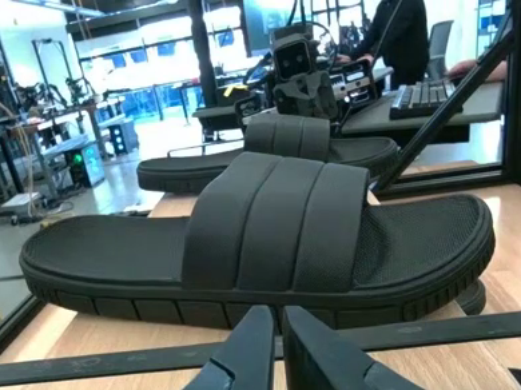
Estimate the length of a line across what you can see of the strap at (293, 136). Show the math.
Actual span ≈ 7.1 cm
Opposite edges: (247, 130), (329, 141)
Span in the image = √((329 - 247)² + (141 - 130)²) = 83 px
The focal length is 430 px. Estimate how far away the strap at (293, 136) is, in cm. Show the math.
Depth = focal length × actual span / span in the image = 430 × 7.1 / 83 = 36.8 cm
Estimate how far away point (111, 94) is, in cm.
486.4
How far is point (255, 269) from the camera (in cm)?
18.6
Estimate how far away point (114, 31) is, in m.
4.670
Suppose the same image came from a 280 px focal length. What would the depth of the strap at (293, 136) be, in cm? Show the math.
Depth = focal length × actual span / span in the image = 280 × 7.1 / 83 = 24.0 cm
